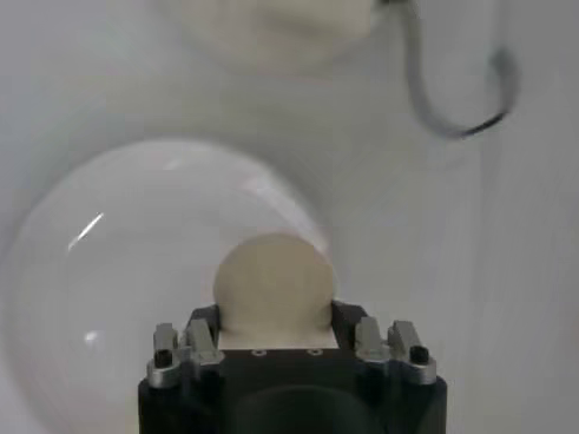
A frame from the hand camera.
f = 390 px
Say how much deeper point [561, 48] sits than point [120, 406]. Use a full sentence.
Along the optical axis, point [561, 48] is offset behind point [120, 406] by 7.7 cm.
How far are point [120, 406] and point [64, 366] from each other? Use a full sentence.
Point [120, 406] and point [64, 366] sit about 6.8 cm from each other.
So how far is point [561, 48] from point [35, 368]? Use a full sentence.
A string stretched from point [561, 48] to point [35, 368] would measure 63.5 cm.
